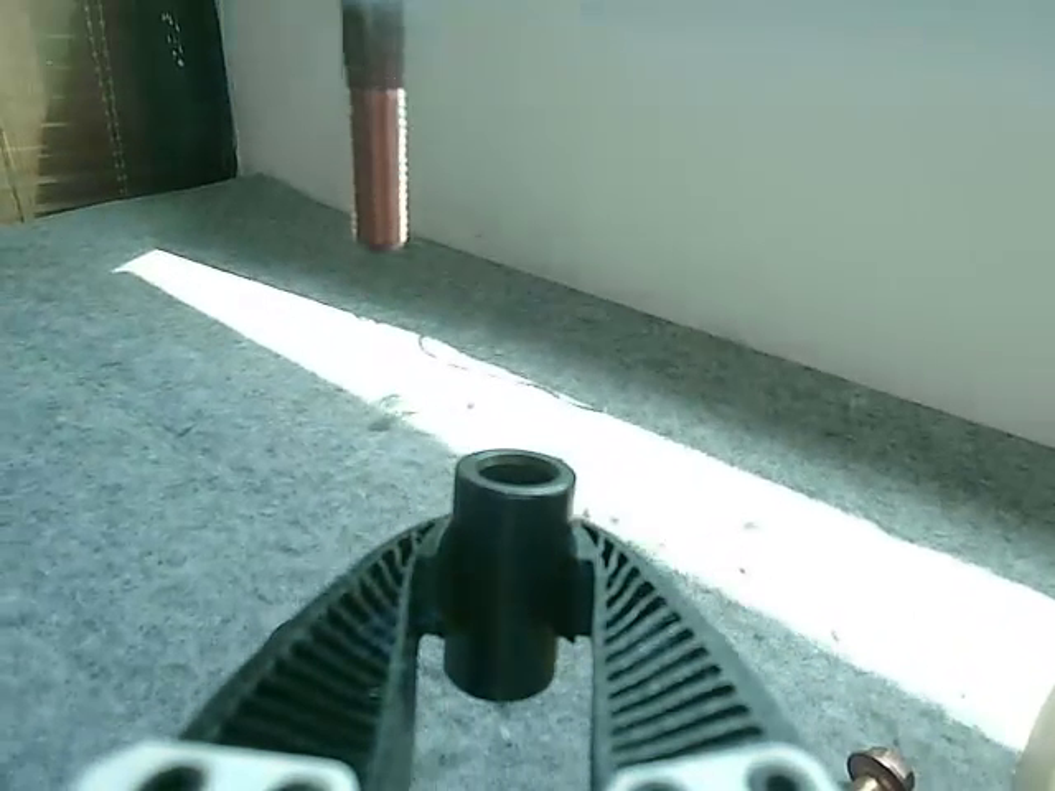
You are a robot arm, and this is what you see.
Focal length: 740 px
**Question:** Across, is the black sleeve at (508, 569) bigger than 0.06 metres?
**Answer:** No.

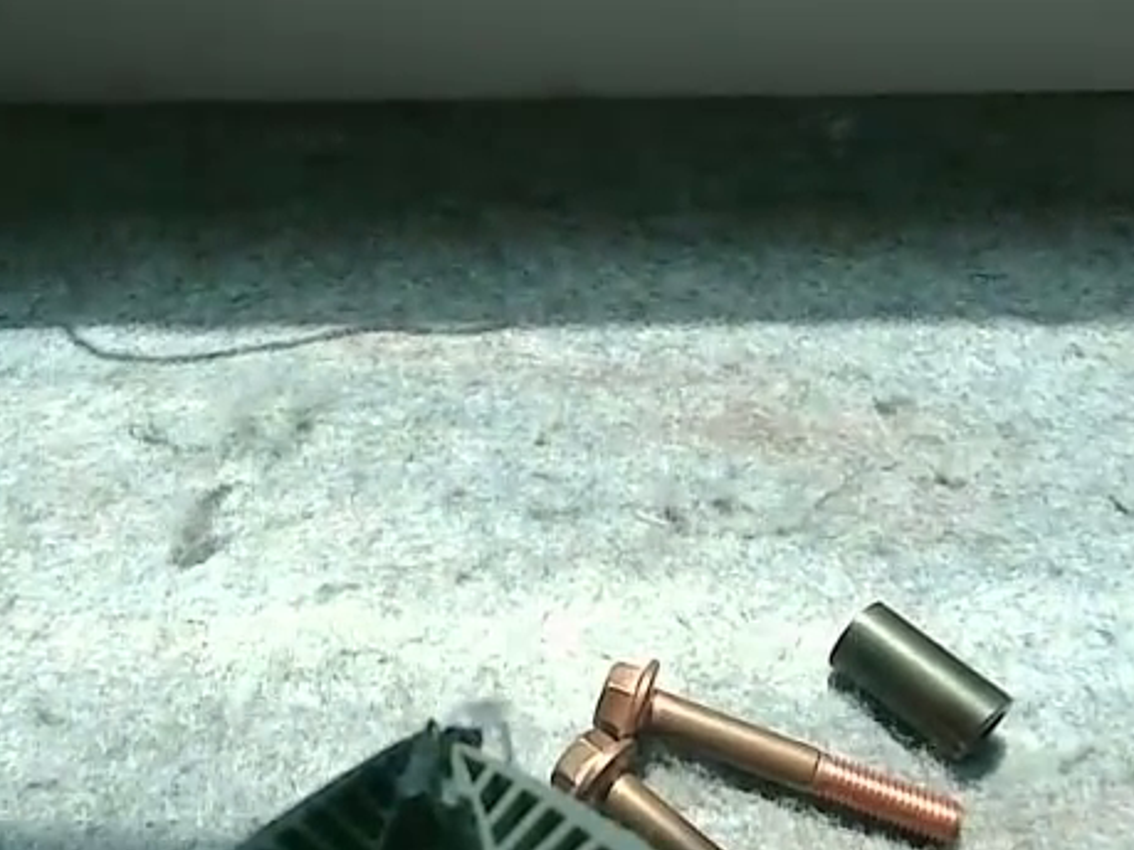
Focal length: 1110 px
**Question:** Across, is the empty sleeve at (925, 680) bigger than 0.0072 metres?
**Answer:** Yes.

